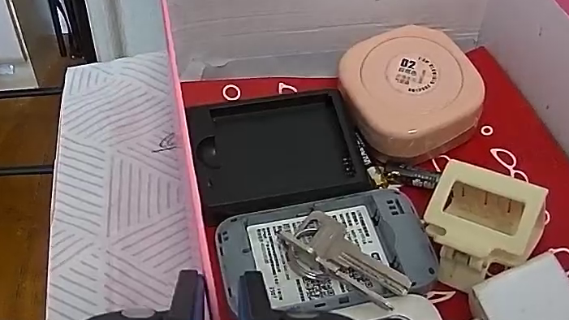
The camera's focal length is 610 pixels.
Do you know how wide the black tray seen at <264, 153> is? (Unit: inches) Around 3.3 in, I'd say.
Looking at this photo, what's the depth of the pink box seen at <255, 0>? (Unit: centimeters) Around 32.1 cm.
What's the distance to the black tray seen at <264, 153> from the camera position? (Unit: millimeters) That's 303 mm.
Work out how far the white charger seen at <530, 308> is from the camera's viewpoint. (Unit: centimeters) That's 21.8 cm.
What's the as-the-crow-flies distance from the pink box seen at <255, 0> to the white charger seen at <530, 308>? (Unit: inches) Just about 8.2 in.
